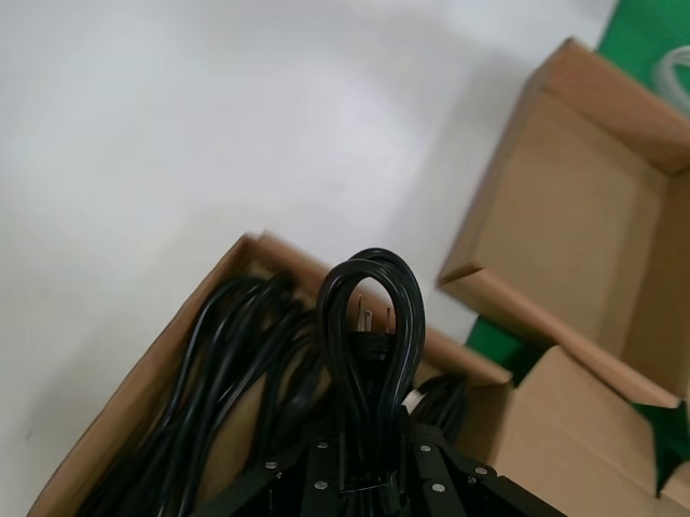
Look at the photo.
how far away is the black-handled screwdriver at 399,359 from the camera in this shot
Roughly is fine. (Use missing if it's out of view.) missing
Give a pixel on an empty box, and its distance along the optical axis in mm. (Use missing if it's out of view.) 573,206, 374 millimeters
